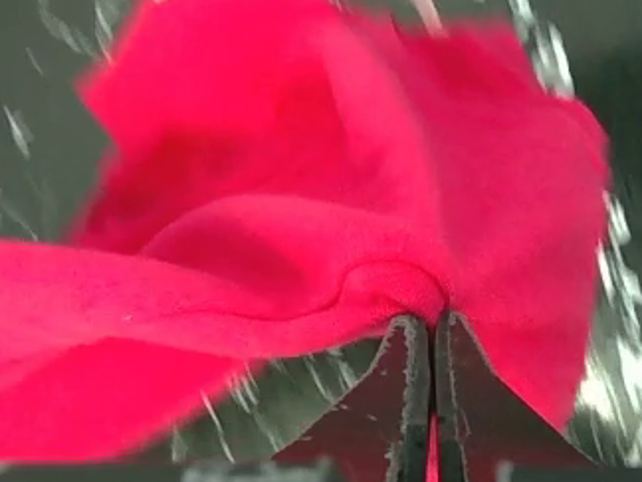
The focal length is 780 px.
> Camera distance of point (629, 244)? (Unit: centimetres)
Approx. 32.6 centimetres
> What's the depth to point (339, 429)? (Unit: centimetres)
Approx. 9.1 centimetres
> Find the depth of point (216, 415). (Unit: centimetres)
Approx. 37.8 centimetres
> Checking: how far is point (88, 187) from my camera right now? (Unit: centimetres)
Approx. 40.3 centimetres
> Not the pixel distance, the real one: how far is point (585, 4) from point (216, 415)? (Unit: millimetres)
Approx. 256 millimetres
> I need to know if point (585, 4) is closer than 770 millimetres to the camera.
Yes
